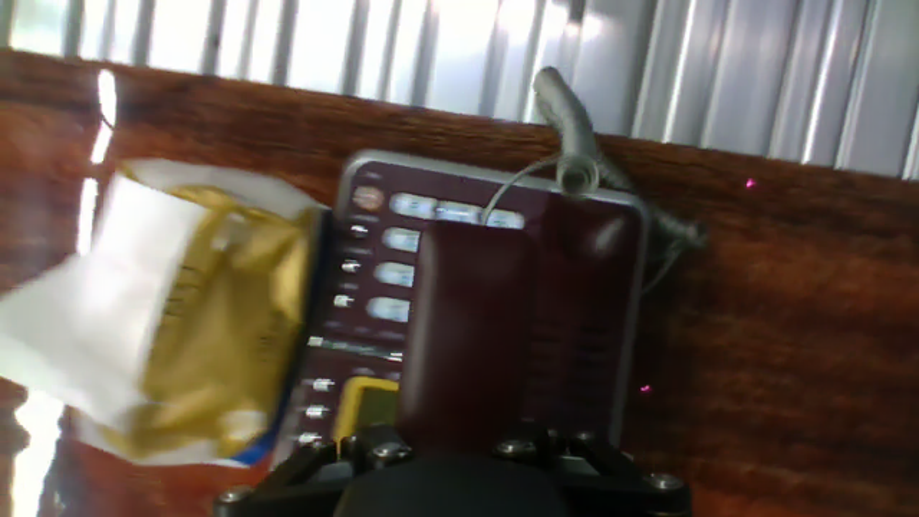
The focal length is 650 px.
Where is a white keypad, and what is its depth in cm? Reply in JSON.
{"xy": [409, 206], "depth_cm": 33.9}
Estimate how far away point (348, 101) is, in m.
0.366
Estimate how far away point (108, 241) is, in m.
0.310
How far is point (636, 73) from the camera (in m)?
0.366
